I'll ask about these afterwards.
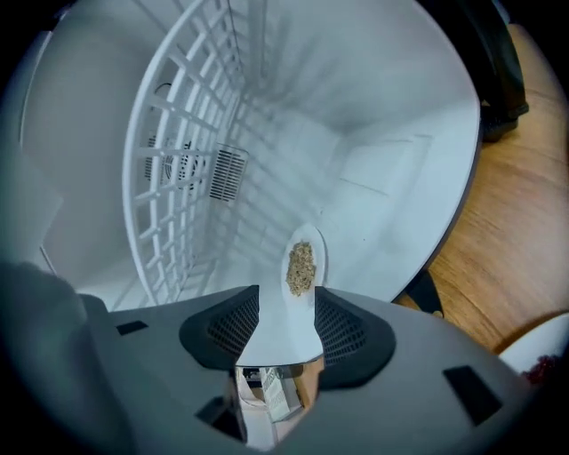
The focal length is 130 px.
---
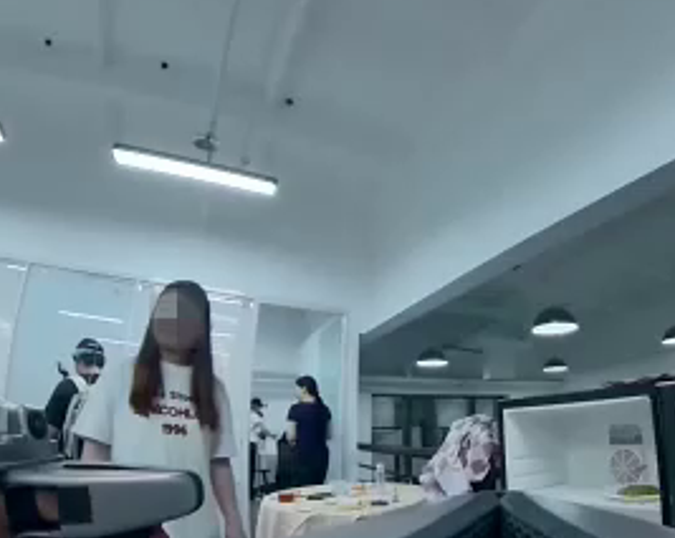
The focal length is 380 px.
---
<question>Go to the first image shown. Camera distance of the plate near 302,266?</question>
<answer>8.7 inches</answer>
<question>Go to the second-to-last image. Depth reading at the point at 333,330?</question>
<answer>3.0 inches</answer>
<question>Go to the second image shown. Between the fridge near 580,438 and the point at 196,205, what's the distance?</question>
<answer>161.5 inches</answer>
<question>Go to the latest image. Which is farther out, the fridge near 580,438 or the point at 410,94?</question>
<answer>the point at 410,94</answer>
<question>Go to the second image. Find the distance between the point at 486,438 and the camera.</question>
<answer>61.0 inches</answer>
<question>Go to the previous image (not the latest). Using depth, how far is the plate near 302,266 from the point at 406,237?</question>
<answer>6.3 inches</answer>
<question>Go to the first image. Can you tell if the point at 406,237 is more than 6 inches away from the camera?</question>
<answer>no</answer>
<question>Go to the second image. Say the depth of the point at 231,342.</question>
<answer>156.2 inches</answer>
